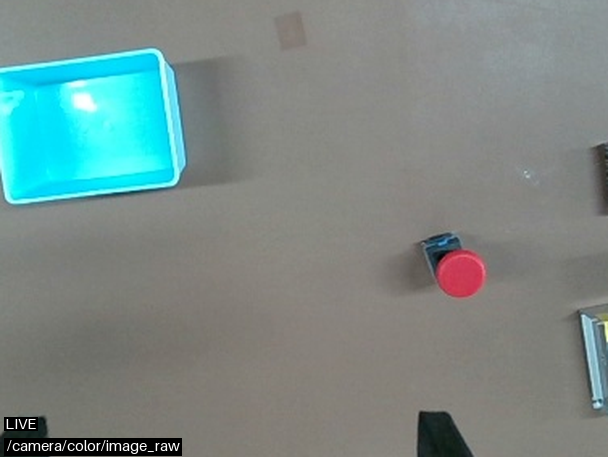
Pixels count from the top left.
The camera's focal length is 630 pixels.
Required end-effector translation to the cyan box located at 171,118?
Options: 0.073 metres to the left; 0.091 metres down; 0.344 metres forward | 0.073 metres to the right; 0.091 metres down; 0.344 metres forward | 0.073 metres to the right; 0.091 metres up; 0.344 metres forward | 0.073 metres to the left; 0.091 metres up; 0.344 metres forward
0.073 metres to the left; 0.091 metres up; 0.344 metres forward
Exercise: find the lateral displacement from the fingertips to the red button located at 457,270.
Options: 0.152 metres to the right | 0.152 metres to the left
0.152 metres to the right
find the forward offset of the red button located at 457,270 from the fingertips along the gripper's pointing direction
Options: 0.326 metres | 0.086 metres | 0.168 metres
0.326 metres
